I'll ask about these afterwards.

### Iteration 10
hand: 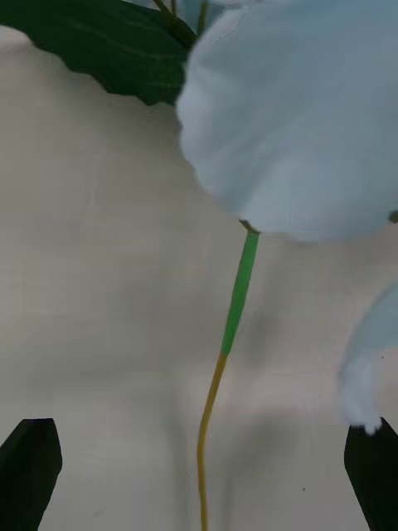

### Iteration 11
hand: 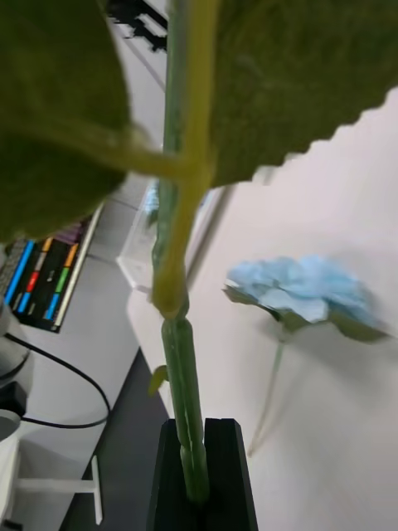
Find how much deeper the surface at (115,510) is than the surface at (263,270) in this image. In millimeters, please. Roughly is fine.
1978 millimeters.
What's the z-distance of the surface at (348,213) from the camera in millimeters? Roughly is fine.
435 millimeters.
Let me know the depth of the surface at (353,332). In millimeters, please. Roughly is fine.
354 millimeters.
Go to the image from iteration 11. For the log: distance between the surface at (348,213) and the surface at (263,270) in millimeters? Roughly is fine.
164 millimeters.
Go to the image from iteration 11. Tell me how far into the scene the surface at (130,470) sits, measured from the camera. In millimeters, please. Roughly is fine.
2332 millimeters.
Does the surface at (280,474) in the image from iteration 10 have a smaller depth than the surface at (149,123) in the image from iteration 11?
Yes.
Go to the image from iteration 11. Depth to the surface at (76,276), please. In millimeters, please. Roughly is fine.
2072 millimeters.
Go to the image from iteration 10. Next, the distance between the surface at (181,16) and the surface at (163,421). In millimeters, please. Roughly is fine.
157 millimeters.
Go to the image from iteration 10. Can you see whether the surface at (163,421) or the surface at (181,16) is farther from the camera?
The surface at (163,421).
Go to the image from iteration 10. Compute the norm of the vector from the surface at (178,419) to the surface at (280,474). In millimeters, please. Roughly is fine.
51 millimeters.
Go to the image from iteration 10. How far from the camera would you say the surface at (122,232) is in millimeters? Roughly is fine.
128 millimeters.
